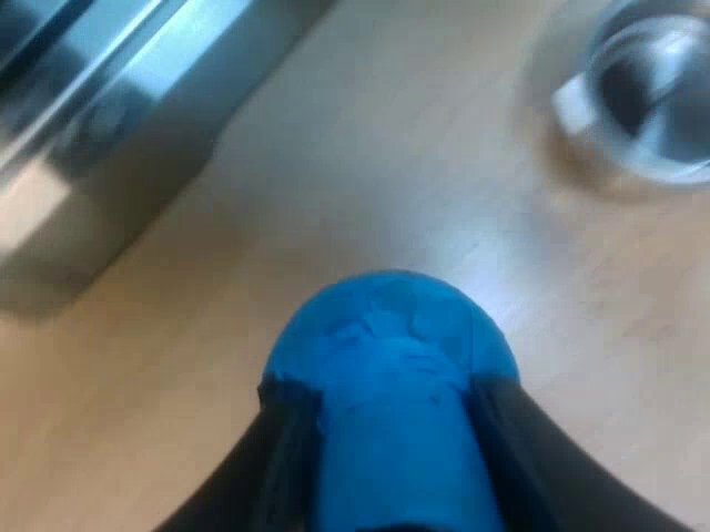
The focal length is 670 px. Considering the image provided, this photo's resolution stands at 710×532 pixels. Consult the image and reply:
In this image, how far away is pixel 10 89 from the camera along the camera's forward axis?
17.4 cm

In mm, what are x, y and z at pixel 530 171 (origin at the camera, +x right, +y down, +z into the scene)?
(58, -39, 235)

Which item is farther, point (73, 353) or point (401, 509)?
point (73, 353)

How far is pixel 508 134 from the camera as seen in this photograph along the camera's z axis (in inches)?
9.28

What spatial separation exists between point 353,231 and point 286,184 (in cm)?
2.8

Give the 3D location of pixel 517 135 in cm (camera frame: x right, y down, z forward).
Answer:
(5.4, -5.1, 23.6)

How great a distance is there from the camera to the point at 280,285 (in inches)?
8.99

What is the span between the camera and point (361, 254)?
0.230 metres

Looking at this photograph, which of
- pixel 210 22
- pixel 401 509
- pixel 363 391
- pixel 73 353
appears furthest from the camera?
pixel 73 353

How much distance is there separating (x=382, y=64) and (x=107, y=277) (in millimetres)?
119

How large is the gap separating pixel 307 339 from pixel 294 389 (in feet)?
0.040

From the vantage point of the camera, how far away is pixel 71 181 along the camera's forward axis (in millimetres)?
174

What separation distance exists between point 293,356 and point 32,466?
14.8cm

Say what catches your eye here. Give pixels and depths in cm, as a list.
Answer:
- wooden table [367, 165]: 23.2 cm
- metal holder [655, 89]: 22.7 cm
- blue tamper [388, 321]: 11.8 cm

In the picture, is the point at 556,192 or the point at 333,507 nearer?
the point at 333,507

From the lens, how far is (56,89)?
0.571 ft

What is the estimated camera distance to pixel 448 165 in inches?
9.20

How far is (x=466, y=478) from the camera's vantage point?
0.285ft
